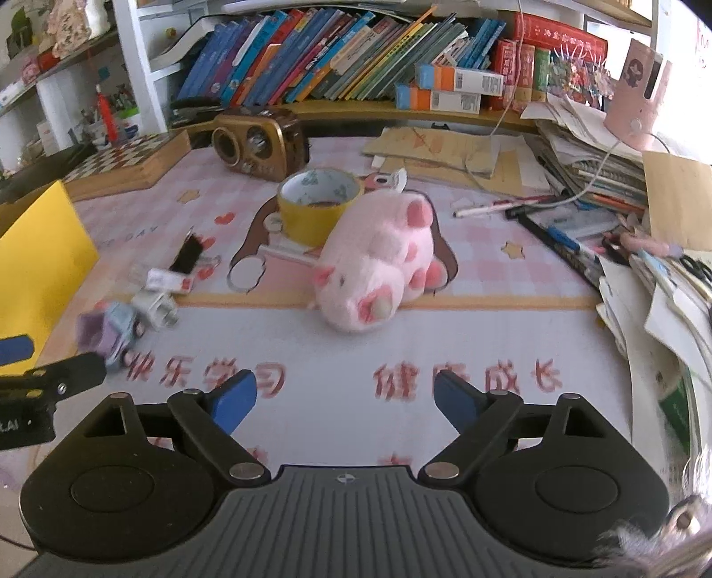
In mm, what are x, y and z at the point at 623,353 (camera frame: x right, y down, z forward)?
(221, 45, 190)

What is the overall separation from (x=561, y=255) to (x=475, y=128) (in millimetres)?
309

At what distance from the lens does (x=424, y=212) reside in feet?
0.676

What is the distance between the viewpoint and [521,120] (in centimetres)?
44.9

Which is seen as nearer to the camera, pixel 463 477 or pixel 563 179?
pixel 463 477

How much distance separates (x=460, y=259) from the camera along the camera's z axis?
0.938 ft

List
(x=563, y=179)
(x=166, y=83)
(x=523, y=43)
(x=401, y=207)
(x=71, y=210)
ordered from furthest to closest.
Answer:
(x=166, y=83)
(x=523, y=43)
(x=563, y=179)
(x=71, y=210)
(x=401, y=207)

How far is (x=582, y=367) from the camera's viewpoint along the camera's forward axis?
0.659ft

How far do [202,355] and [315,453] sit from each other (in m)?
0.114

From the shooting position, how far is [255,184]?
404 millimetres

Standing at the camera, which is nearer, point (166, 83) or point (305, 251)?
point (305, 251)

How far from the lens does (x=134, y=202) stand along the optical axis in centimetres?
41.8

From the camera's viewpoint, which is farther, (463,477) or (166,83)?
(166,83)

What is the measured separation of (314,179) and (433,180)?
0.148 metres

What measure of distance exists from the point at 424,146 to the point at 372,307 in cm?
33.2

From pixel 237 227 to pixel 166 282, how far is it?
118 mm

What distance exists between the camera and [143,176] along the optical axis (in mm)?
425

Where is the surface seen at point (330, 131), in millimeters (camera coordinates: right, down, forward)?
(-22, -287, 533)

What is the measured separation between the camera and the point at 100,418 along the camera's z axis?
0.214ft

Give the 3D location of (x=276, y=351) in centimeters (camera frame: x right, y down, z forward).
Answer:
(-4.8, 4.0, 23.3)

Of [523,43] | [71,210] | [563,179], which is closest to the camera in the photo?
[71,210]

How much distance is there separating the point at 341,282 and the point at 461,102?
446 mm

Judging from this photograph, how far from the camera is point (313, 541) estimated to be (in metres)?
0.039
